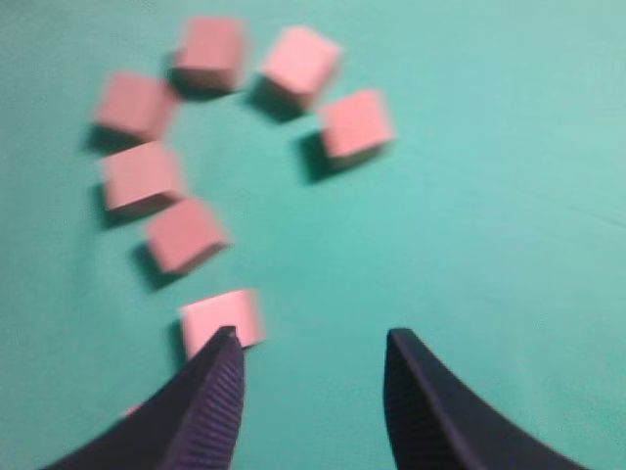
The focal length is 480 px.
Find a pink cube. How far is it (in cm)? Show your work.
Location: (186, 234)
Opposite edges: (167, 210), (200, 264)
Apparent size = sqrt((200 - 167)^2 + (264 - 210)^2) = 63 px
Actual size ≈ 3.6 cm
Depth = focal length * actual size / apparent size = 480 * 3.6 / 63 = 27.4 cm
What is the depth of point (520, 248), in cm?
26.5
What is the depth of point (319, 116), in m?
0.29
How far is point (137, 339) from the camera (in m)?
0.28
